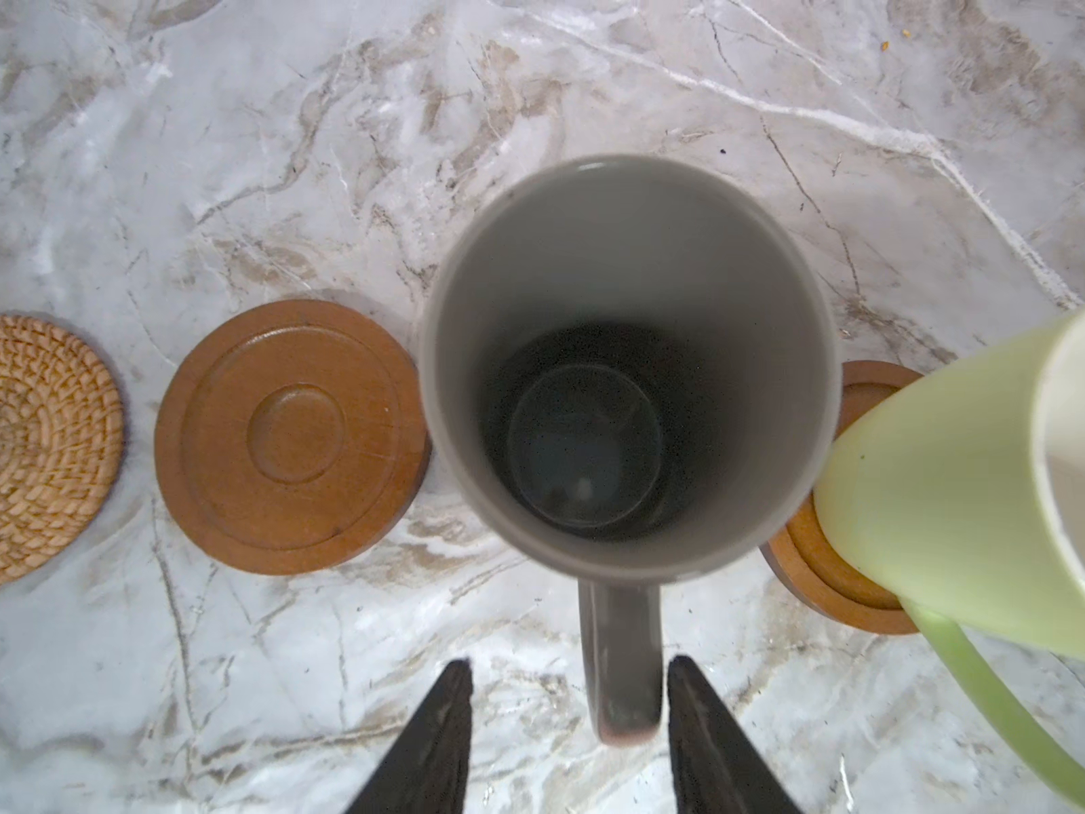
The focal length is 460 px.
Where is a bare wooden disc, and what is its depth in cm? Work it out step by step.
Position in the image: (291, 436)
Endpoints: (264, 305), (314, 569)
Apparent size = √((314 - 264)² + (569 - 305)²) = 269 px
Physical size ≈ 10.7 cm
Depth = focal length · physical size / apparent size = 460 · 10.7 / 269 = 18.3 cm
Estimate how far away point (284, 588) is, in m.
0.189
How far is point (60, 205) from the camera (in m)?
0.214
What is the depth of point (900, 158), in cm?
23.8
